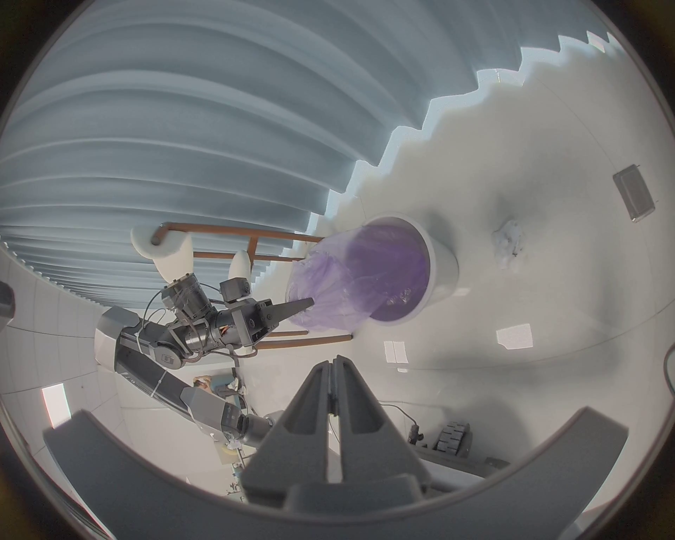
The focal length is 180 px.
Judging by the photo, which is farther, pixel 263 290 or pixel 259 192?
pixel 263 290

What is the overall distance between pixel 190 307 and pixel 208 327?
4.0 centimetres

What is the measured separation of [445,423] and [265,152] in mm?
1013

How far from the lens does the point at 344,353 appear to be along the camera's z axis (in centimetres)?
76.9

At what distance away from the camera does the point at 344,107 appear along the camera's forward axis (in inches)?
16.93

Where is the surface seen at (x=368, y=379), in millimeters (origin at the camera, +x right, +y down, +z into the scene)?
(128, 426, 651)

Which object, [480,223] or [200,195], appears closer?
[480,223]

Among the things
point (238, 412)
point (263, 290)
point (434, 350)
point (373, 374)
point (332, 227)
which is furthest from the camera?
point (263, 290)

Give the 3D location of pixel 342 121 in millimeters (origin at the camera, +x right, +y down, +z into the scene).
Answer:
(18, -454, 458)

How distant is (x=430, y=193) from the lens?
49.6 cm

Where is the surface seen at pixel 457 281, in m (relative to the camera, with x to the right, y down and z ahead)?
(0.323, 0.028, 0.433)

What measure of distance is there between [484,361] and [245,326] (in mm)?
538

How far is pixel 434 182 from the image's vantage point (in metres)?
0.485

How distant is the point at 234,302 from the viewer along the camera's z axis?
9.61 inches

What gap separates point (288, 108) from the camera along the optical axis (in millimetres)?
359

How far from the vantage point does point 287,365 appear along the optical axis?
1.261 metres

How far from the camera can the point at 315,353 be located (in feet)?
3.122

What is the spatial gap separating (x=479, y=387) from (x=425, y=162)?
681 millimetres

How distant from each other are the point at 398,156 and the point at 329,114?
29.3cm

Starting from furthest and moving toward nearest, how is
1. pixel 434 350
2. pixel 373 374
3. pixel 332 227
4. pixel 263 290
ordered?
pixel 263 290 > pixel 332 227 > pixel 373 374 > pixel 434 350

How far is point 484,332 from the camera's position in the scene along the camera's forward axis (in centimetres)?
36.7

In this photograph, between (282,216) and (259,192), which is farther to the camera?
(282,216)

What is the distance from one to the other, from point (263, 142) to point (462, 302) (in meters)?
0.745
